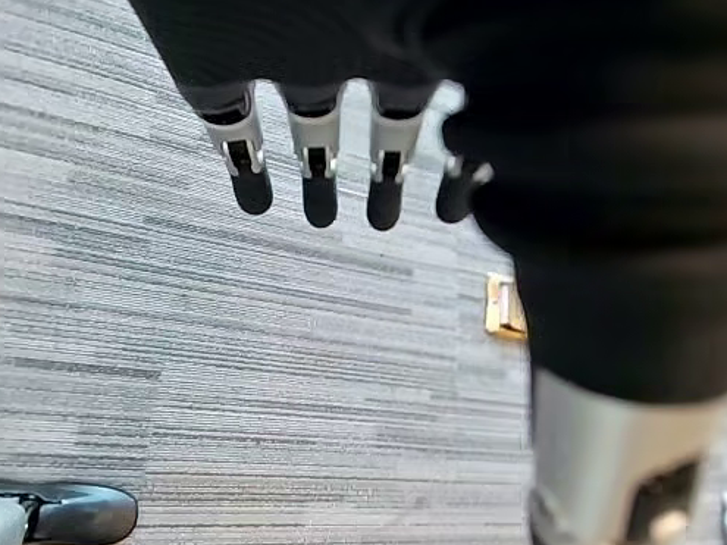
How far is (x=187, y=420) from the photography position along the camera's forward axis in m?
0.595

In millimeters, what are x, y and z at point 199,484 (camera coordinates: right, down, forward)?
(-208, 269, 585)

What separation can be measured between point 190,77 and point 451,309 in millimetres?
695

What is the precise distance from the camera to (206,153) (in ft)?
2.207

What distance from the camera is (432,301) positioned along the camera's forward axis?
753 millimetres

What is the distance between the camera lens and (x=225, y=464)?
0.599 metres

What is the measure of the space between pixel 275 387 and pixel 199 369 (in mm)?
102

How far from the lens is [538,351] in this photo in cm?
6.6

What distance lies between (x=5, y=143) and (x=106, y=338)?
0.874ft

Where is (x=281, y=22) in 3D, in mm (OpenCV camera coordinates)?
(-14, -42, 82)

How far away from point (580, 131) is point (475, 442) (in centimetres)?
75.2

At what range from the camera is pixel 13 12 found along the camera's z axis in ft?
2.068

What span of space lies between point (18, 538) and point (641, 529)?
52.6 centimetres

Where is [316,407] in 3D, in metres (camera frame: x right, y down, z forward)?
(-0.067, 0.194, 0.653)

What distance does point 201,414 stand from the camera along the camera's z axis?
0.602m

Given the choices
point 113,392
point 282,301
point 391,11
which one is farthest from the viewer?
point 282,301

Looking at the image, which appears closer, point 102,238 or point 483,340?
point 102,238

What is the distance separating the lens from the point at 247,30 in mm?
84

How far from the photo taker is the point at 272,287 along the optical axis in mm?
667

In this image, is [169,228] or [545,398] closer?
[545,398]

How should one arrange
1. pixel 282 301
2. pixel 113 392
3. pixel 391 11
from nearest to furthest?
pixel 391 11 < pixel 113 392 < pixel 282 301

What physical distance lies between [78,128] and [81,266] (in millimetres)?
181

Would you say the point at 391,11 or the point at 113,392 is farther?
the point at 113,392
